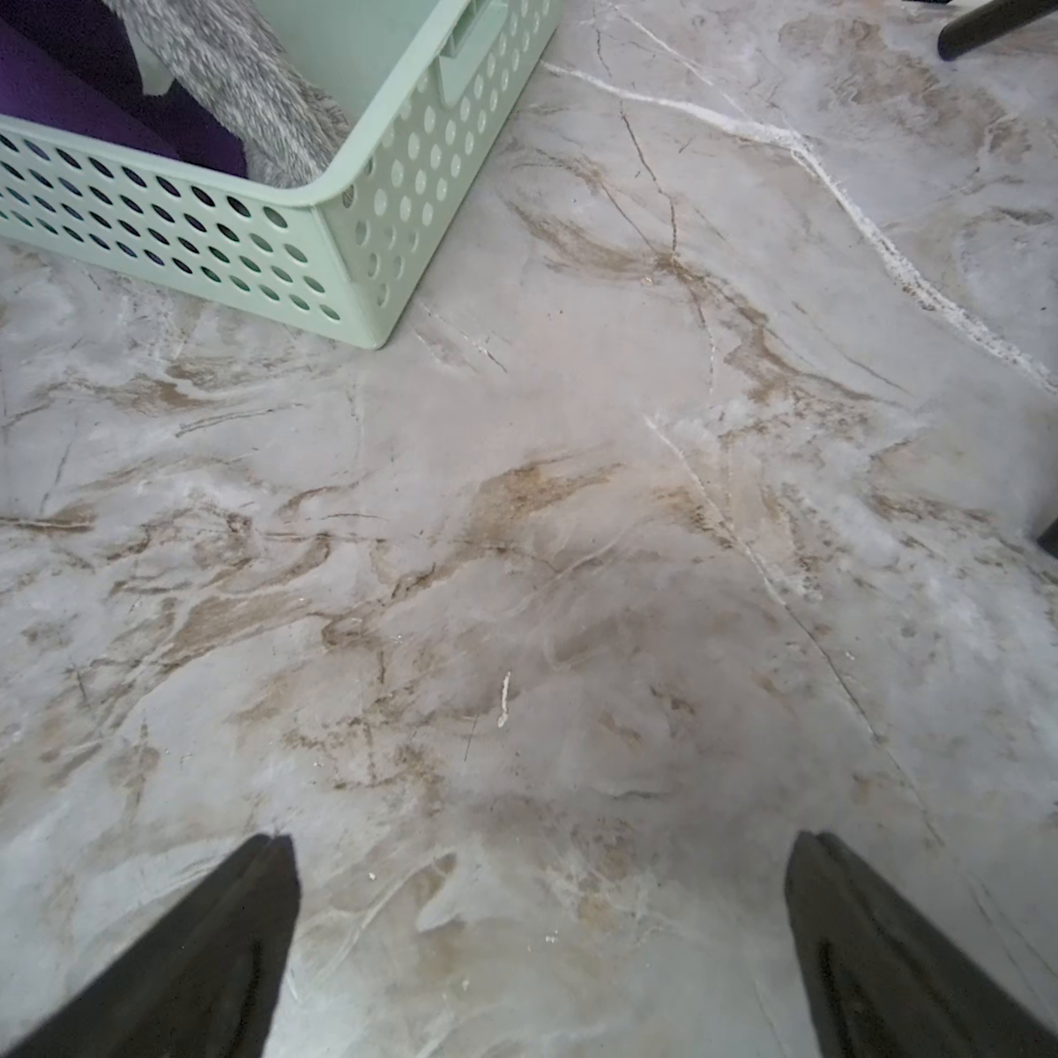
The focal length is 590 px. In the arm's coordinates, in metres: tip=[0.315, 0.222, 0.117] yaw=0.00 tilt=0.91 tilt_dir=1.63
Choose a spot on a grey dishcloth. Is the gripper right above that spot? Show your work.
Grey dishcloth: at (214, 41)
Spot straight below the gripper: (571, 844)
Offset right in the image ≈ -0.127 m
Offset up in the image ≈ 0.249 m
Image right, in the arm's axes = (cos(yaw), sin(yaw)) = (cos(0.00), sin(0.00)) = (1.000, 0.000)
Image up, in the arm's axes = (-sin(yaw), cos(yaw)) = (0.000, 1.000)
Move = offset right × image right + offset up × image up = -0.127 × (1.000, 0.000) + 0.249 × (0.000, 1.000) = (-0.127, 0.249) m
Target = tip + move = (0.315, 0.222) + (-0.127, 0.249) = (0.188, 0.471) m
Length of the move = √((-0.127)² + 0.249²) = 0.280 m
Lined up (within 0.02 m)? 0.280 ≥ 0.02, so no
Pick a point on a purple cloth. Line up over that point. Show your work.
Purple cloth: at (43, 75)
Spot straight below the gripper: (571, 844)
Offset right in the image ≈ -0.194 m
Offset up in the image ≈ 0.243 m
Image right, in the arm's axes = (cos(yaw), sin(yaw)) = (cos(0.00), sin(0.00)) = (1.000, 0.000)
Image up, in the arm's axes = (-sin(yaw), cos(yaw)) = (0.000, 1.000)
Move = offset right × image right + offset up × image up = -0.194 × (1.000, 0.000) + 0.243 × (0.000, 1.000) = (-0.194, 0.243) m
Target = tip + move = (0.315, 0.222) + (-0.194, 0.243) = (0.121, 0.465) m
Length of the move = √((-0.194)² + 0.243²) = 0.311 m
Already lined up (within 0.02 m)? 0.311 ≥ 0.02, so no
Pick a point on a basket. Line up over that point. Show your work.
Basket: at (314, 255)
Spot straight below the gripper: (571, 844)
Offset right in the image ≈ -0.086 m
Offset up in the image ≈ 0.172 m
Image right, in the arm's axes = (cos(yaw), sin(yaw)) = (cos(0.00), sin(0.00)) = (1.000, 0.000)
Image up, in the arm's axes = (-sin(yaw), cos(yaw)) = (0.000, 1.000)
Move = offset right × image right + offset up × image up = -0.086 × (1.000, 0.000) + 0.172 × (0.000, 1.000) = (-0.086, 0.172) m
Target = tip + move = (0.315, 0.222) + (-0.086, 0.172) = (0.229, 0.394) m
Length of the move = √((-0.086)² + 0.172²) = 0.192 m
Already lined up (within 0.02 m)? 0.192 ≥ 0.02, so no
